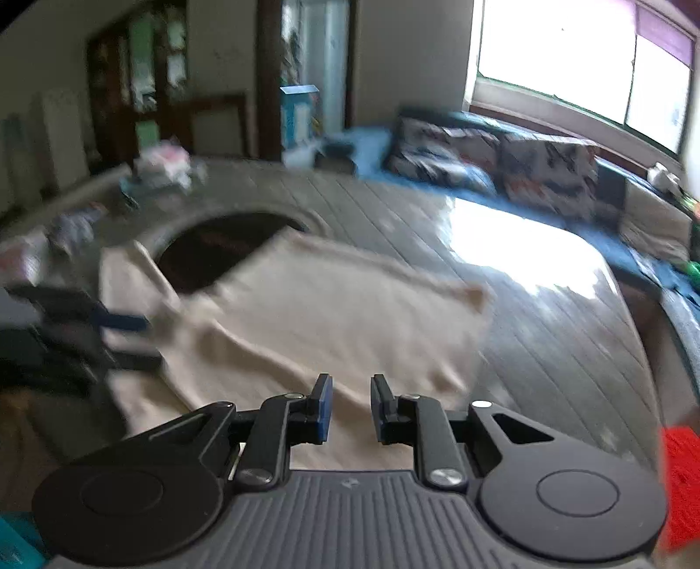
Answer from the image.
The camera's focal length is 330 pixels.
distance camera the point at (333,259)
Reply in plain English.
The camera is 0.40 m from the point at (333,259).

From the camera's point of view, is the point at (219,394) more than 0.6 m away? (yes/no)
No.

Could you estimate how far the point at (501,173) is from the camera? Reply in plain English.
1.64 m, roughly.

